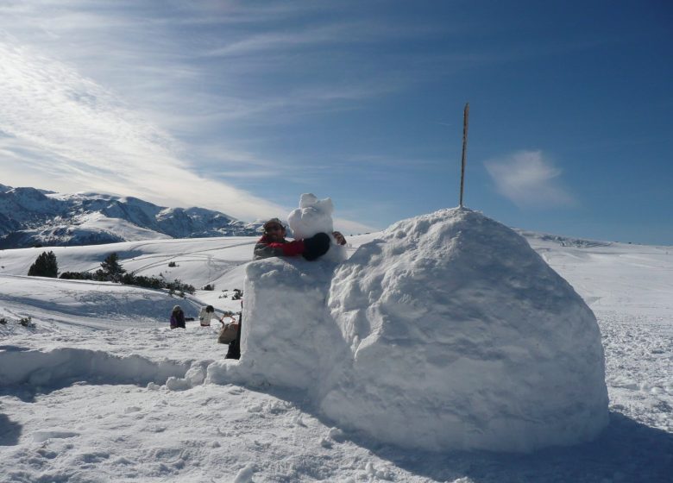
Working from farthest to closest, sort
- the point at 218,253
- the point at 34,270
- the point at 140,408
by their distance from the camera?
the point at 218,253
the point at 34,270
the point at 140,408

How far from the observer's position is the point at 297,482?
9.82 ft

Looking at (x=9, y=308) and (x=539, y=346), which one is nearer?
(x=539, y=346)

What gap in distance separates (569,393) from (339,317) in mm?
2107

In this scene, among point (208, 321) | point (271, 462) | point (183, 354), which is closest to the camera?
point (271, 462)

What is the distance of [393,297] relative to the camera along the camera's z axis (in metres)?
3.90

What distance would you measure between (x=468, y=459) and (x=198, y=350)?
15.7 feet

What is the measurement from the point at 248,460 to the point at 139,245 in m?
51.4

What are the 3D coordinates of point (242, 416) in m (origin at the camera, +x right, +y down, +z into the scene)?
(-0.87, 1.60, 3.86)

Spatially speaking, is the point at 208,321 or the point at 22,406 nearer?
the point at 22,406

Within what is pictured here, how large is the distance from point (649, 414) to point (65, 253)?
4923 centimetres

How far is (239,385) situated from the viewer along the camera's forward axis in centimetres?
457

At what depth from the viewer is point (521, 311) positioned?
142 inches

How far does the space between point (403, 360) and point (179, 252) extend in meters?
44.8

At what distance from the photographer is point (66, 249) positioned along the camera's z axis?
44875mm

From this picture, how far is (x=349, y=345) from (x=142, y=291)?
14630 mm

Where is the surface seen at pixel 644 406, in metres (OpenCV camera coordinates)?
(3.39, 1.82, 4.64)

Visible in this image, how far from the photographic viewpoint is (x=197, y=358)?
5.78 metres

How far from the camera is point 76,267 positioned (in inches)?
1486

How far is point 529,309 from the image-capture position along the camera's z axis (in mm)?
3619

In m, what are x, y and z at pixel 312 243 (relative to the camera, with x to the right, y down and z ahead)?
(-0.28, 0.03, 5.05)

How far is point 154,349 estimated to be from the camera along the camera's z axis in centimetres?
646
